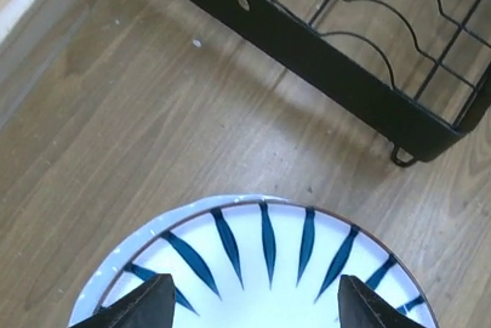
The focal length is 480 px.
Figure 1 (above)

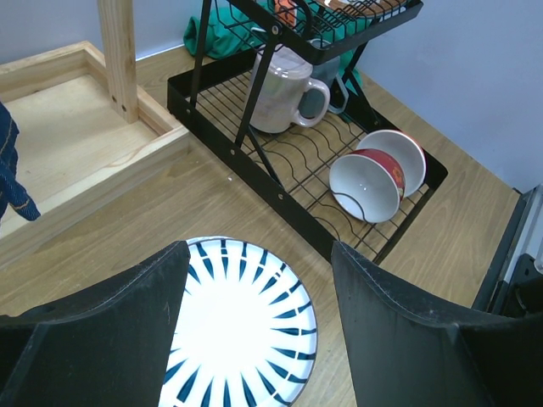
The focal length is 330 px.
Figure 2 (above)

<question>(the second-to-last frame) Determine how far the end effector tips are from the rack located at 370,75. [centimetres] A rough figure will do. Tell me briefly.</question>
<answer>Looks like 17 centimetres.</answer>
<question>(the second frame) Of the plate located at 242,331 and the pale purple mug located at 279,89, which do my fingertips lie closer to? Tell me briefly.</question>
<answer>The plate is nearer.</answer>
